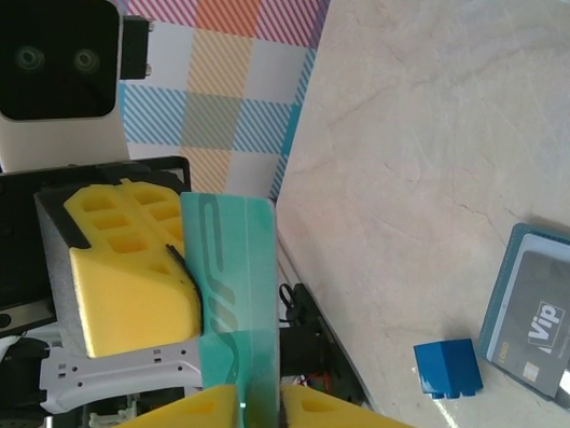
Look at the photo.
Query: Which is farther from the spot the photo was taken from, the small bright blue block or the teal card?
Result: the small bright blue block
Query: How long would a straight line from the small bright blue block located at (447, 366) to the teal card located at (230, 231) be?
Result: approx. 29.3 centimeters
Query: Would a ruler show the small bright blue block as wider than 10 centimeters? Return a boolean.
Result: false
